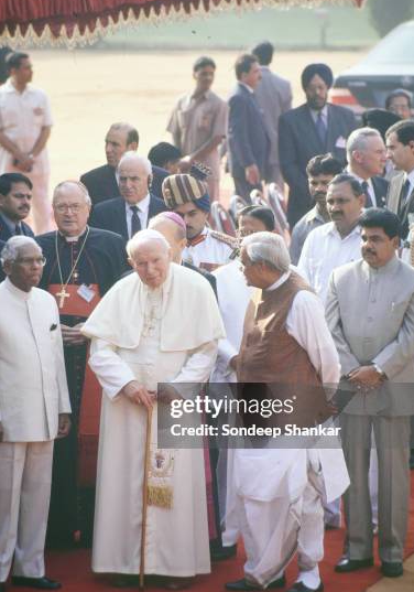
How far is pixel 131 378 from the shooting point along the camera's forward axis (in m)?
15.5

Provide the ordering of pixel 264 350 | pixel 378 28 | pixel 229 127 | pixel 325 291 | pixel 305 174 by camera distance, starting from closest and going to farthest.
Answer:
pixel 264 350
pixel 325 291
pixel 305 174
pixel 229 127
pixel 378 28

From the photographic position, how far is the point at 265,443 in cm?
1526

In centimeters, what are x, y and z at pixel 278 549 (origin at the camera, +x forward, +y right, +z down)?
(1529, 34, 122)

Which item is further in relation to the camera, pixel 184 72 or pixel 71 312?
pixel 184 72

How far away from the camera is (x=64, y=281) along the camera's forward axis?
1733cm

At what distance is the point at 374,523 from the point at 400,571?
1.43 m

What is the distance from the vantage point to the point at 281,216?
27863mm

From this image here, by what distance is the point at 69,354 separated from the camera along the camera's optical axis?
669 inches

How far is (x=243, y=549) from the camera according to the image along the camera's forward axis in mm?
17044

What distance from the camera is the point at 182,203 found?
18079 millimetres

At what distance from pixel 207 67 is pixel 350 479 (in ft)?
52.4

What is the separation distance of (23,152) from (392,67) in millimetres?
6148

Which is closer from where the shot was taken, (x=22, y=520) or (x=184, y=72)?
(x=22, y=520)

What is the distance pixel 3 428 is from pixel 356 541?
1.92 metres

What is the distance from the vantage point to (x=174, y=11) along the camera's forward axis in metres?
19.3

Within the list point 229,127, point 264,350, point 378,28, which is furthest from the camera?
point 378,28

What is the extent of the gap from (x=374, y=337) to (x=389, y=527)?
3.14ft

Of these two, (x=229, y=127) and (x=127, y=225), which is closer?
(x=127, y=225)

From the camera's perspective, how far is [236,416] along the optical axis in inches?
635

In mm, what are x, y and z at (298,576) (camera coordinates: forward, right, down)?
(15272, 443, 1348)

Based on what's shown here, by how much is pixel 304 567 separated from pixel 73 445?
2.35m

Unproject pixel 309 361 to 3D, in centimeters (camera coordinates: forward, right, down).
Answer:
(1500, 49, 31)
